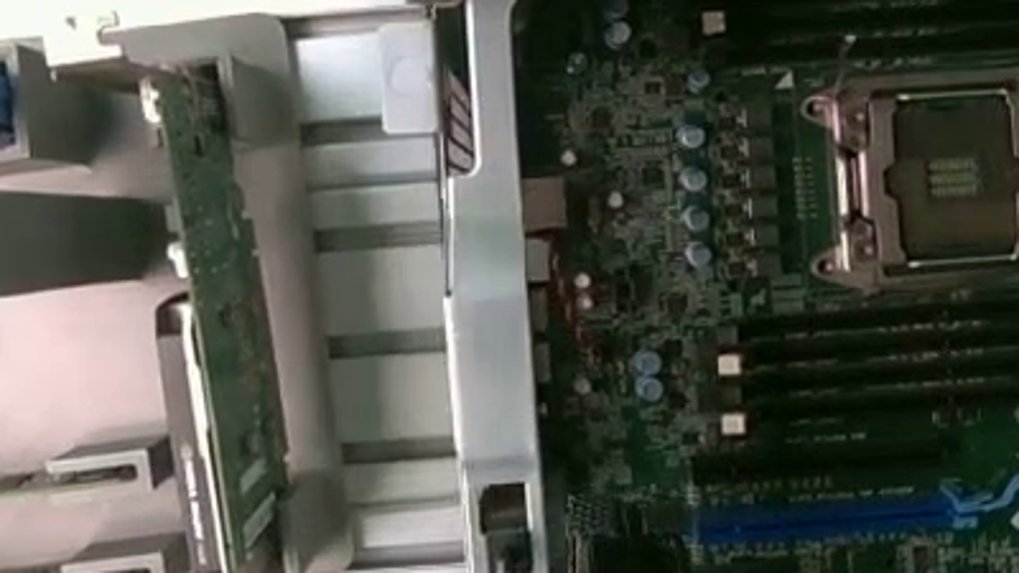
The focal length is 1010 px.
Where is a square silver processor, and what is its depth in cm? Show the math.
Pixel: (954, 161)
Edges: (943, 72), (957, 283)
Size in pixels = sqrt((957 - 943)**2 + (283 - 72)**2) = 211 px
Physical size ~ 7.5 cm
Depth = focal length * physical size / size in pixels = 1010 * 7.5 / 211 = 35.9 cm
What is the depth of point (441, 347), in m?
0.37
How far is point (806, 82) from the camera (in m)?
0.35
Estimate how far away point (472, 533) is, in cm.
20.5
